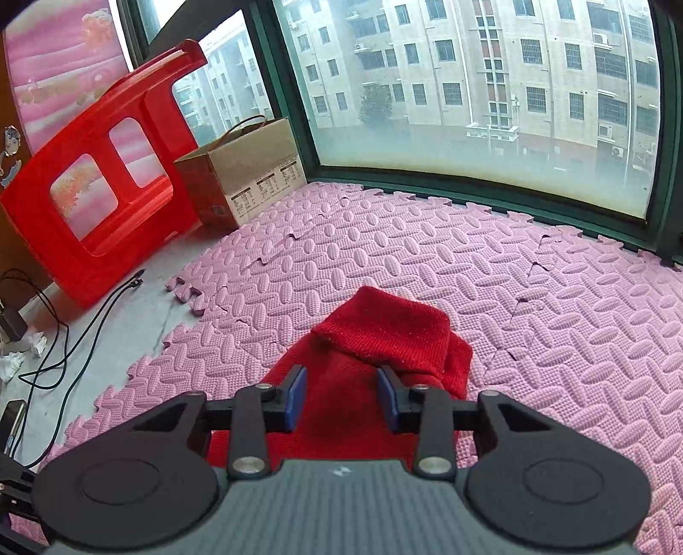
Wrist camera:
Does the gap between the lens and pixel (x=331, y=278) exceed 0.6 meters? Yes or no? no
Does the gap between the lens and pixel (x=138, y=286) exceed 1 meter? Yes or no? no
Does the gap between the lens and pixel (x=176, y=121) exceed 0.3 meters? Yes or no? yes
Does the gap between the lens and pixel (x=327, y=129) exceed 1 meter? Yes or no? no
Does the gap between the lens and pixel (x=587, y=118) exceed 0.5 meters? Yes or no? no
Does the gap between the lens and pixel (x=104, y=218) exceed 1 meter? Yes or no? no
